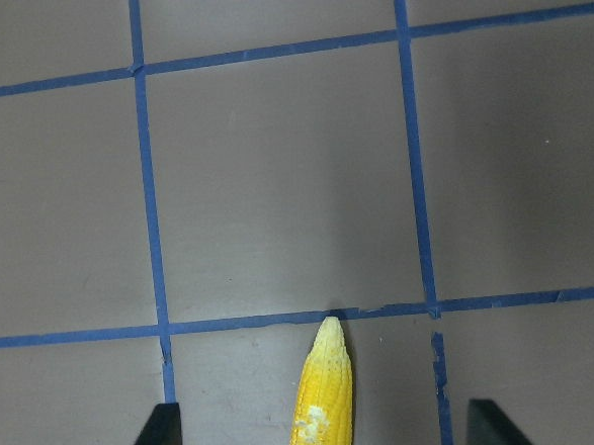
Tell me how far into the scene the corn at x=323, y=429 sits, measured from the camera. ~36.7 cm.
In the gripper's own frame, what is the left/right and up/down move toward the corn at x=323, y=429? Right 1.8 cm / down 10.9 cm.
